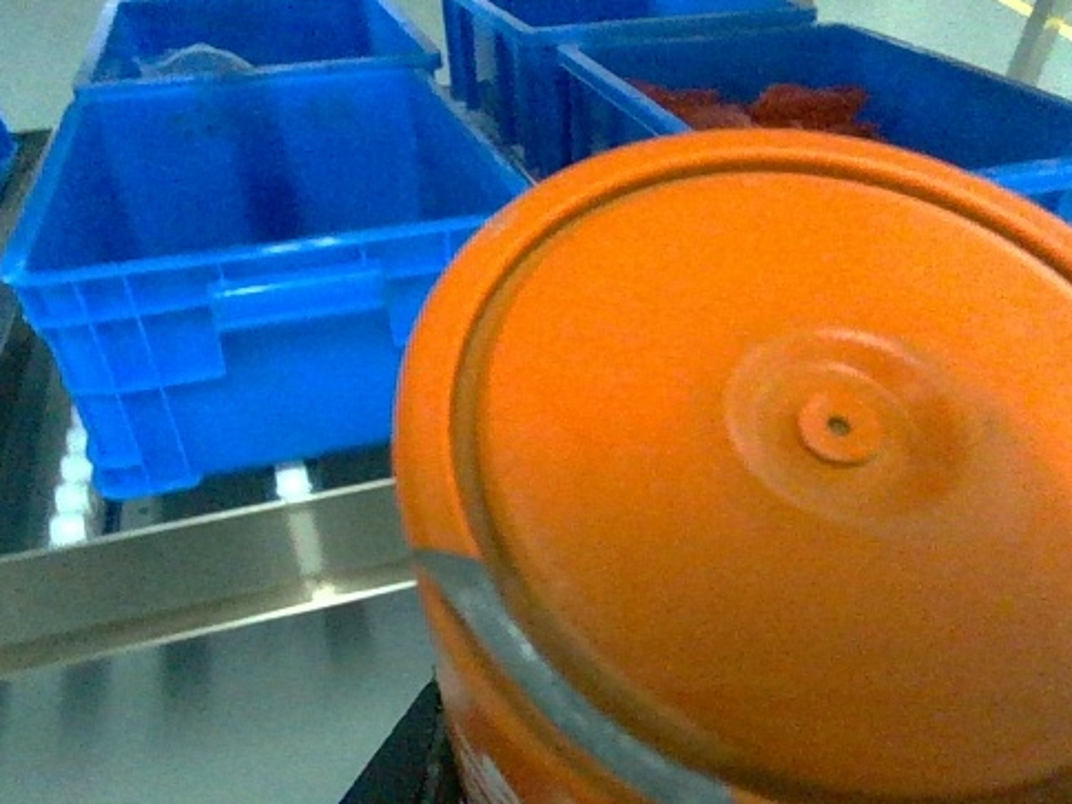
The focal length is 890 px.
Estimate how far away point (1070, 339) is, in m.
0.064
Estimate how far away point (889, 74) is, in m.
0.927
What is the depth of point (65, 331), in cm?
50.6
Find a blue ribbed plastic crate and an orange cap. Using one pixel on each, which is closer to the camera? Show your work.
Blue ribbed plastic crate: pixel (1059, 173), depth ≈ 61.7 cm
Orange cap: pixel (789, 428), depth ≈ 6.3 cm
Depths: 6.3 < 61.7
Answer: orange cap
